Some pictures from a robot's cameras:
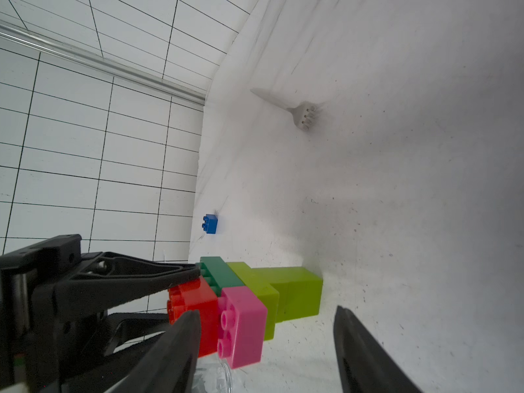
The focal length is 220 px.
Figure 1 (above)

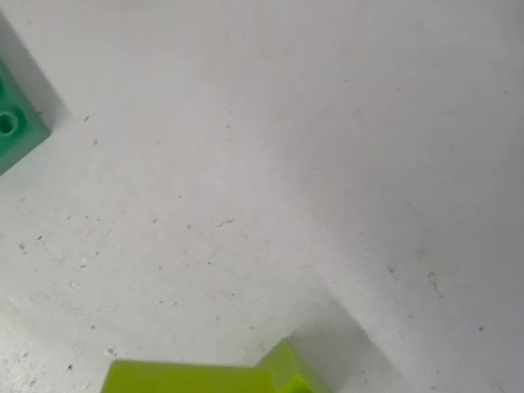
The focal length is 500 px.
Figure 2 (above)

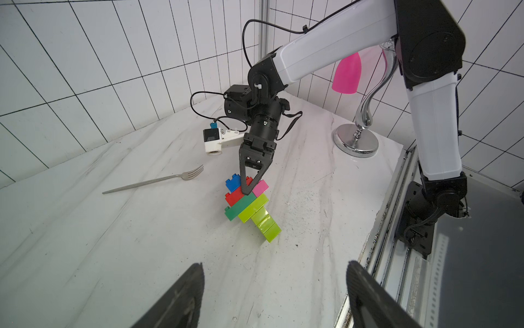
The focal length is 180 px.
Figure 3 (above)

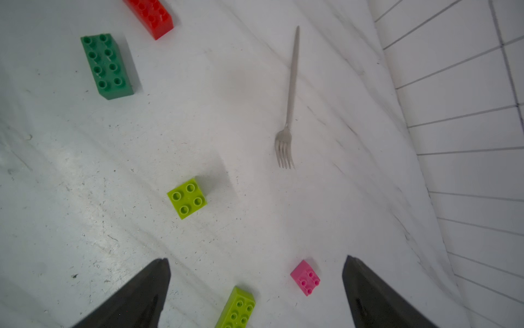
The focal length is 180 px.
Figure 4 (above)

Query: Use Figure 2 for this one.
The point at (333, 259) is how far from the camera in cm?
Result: 21.9 centimeters
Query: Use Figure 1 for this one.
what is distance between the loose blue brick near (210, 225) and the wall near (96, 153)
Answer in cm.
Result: 44.5 centimeters
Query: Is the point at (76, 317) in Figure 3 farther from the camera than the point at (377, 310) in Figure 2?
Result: Yes
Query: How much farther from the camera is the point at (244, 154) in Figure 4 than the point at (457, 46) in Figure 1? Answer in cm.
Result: 15.1 centimeters
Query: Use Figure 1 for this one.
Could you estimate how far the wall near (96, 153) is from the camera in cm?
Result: 64.1 centimeters
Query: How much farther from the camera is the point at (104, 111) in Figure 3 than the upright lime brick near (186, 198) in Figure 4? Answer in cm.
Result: 28.4 centimeters
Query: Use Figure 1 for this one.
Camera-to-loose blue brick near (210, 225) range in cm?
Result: 46.5 centimeters
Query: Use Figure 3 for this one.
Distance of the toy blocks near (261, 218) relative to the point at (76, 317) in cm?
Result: 30.4 centimeters
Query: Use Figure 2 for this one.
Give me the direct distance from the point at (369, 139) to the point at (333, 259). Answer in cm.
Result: 5.0 centimeters
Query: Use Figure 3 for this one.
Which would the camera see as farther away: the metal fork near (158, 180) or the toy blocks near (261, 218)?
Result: The metal fork
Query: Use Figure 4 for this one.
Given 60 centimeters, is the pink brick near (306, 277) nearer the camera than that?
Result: Yes
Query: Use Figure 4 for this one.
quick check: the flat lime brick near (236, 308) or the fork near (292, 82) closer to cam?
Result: The flat lime brick
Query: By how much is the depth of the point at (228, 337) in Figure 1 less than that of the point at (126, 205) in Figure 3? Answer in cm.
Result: 25.4 centimeters
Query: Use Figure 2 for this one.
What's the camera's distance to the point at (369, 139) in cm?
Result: 21.9 centimeters
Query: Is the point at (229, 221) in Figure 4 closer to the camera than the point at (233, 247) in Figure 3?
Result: Yes
